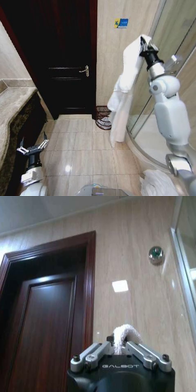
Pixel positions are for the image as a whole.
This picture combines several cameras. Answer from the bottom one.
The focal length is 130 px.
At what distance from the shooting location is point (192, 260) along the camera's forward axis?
64.0cm

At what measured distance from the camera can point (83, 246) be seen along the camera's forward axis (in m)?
1.008

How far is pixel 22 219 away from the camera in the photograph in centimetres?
123.5

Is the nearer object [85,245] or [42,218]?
[85,245]

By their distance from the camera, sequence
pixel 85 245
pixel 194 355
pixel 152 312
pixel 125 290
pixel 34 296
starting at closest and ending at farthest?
pixel 194 355
pixel 152 312
pixel 125 290
pixel 85 245
pixel 34 296

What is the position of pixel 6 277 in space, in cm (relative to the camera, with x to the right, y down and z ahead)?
(-74.2, -10.0, 113.7)

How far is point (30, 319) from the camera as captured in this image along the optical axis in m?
1.052

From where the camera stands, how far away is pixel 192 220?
60.8cm

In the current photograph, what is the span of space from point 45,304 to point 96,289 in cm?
45.3

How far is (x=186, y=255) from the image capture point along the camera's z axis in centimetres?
68.4

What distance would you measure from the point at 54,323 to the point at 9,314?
0.425 meters

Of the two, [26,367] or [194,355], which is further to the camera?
[26,367]

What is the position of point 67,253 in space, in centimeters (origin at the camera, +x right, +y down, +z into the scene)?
(-23.0, -23.7, 105.8)

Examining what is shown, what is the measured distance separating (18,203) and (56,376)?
3.470ft

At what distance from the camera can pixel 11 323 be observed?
1081 mm

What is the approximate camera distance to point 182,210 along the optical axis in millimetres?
678

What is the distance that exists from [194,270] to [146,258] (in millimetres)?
277
